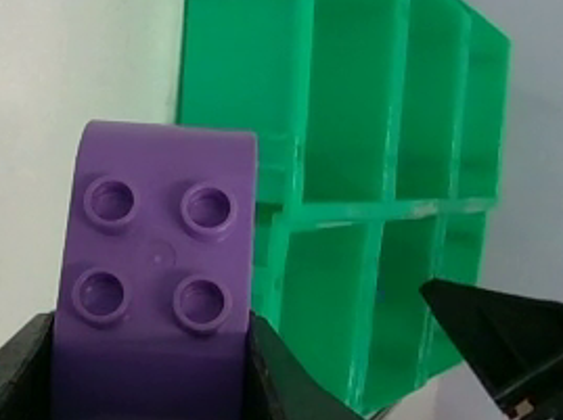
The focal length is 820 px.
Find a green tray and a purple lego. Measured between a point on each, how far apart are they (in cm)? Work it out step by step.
Green tray: at (363, 76), depth ≈ 48.7 cm
Purple lego: at (158, 249), depth ≈ 13.2 cm
Offset across the image ≈ 14.6 cm
Depth offset = 48.7 - 13.2 = 35.5 cm
Distance = sqrt(offset across the image^2 + depth offset^2) = sqrt(14.6^2 + 35.5^2) = 38.4 cm
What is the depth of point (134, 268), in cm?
13.2
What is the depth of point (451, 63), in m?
0.572
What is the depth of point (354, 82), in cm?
48.9
